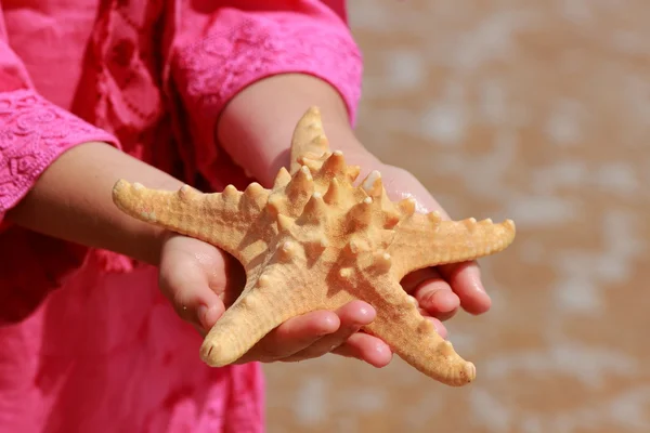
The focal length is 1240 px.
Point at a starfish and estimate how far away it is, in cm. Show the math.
Position in the image: (321, 250)
Endpoints: (113, 198), (499, 250)
Size in the image = √((499 - 113)² + (250 - 198)²) = 389 px
Physical size ≈ 18.0 cm
Depth = focal length · physical size / size in the image = 1240 · 18.0 / 389 = 57.4 cm
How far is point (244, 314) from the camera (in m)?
0.525
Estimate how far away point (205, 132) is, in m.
0.681
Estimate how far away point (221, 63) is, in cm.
68.4
